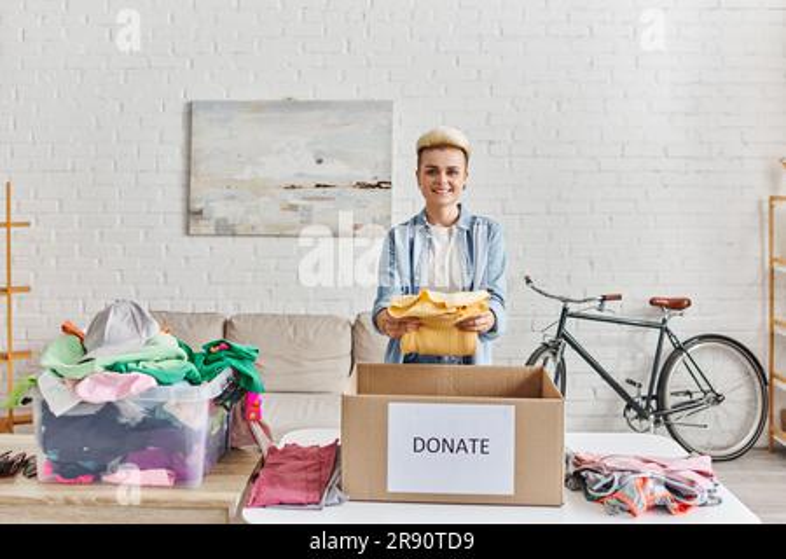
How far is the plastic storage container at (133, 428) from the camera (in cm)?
133.7
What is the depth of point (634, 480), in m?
1.333
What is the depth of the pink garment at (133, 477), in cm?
134.2
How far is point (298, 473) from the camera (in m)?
1.412
